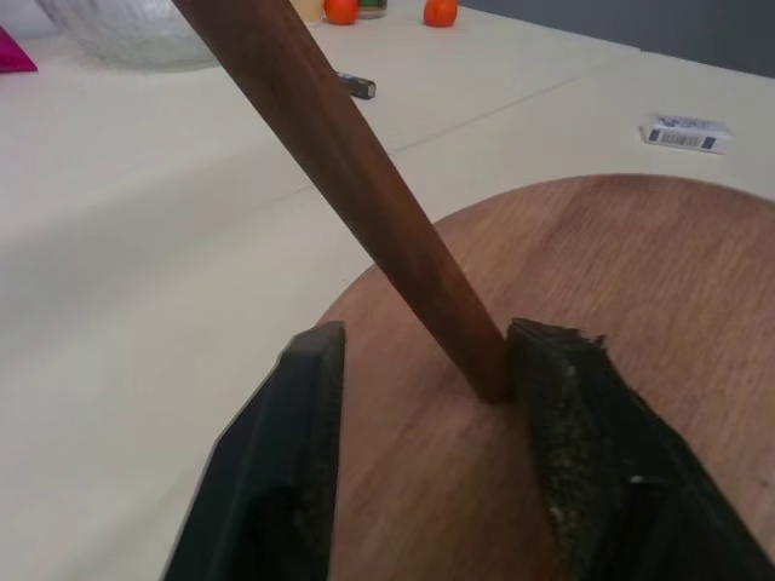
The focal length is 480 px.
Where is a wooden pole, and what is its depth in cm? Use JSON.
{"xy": [259, 39], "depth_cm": 6.2}
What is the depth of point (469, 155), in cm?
30.5
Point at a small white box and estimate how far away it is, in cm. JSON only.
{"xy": [660, 130], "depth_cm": 33.2}
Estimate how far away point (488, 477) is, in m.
0.093
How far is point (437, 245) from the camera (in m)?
0.081
